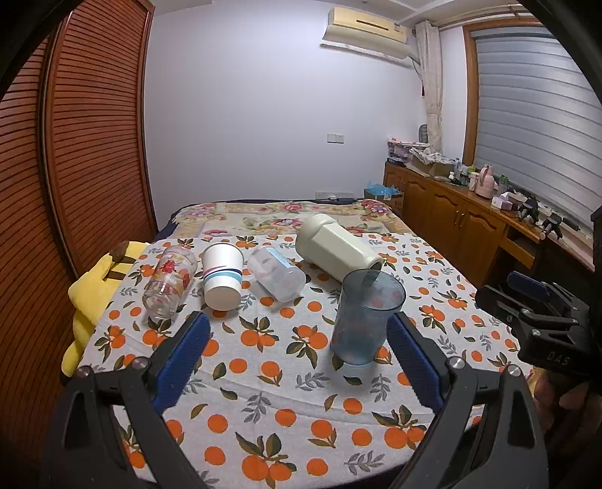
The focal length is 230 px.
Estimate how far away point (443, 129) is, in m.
1.789
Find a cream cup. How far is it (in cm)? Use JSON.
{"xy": [335, 250], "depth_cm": 35.5}
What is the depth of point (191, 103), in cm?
167.1
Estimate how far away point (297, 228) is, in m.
1.193
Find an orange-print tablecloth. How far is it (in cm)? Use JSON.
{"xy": [263, 376], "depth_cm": 22.7}
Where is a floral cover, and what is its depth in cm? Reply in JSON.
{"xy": [285, 214], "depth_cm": 136.0}
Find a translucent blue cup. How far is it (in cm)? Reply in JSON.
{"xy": [363, 321], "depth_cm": 20.5}
